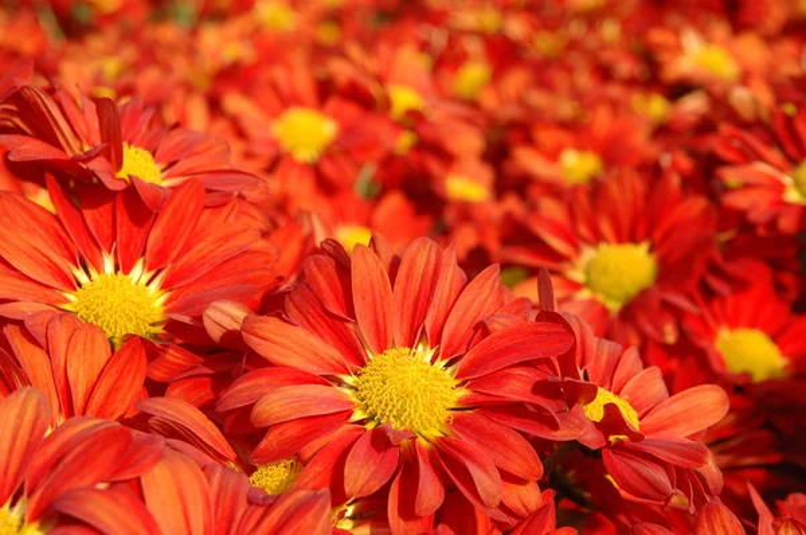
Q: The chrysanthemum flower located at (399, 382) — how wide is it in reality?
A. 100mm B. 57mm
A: B
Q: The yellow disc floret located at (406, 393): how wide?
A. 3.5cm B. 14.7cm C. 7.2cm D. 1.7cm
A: D
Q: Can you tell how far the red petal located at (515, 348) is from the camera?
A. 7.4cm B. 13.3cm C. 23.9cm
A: C
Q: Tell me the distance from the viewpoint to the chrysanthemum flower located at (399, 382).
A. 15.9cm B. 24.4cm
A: B
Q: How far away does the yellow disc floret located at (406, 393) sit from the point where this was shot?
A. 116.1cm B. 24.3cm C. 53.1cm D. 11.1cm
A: B
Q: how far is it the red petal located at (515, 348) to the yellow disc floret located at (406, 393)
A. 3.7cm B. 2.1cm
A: B
